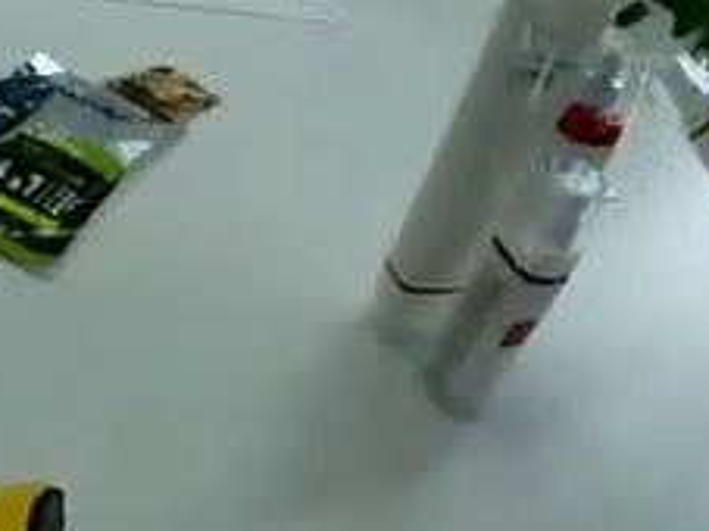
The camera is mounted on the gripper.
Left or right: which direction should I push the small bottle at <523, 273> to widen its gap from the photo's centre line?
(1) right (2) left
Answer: (1)
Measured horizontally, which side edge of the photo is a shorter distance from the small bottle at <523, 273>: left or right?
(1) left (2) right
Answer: (2)
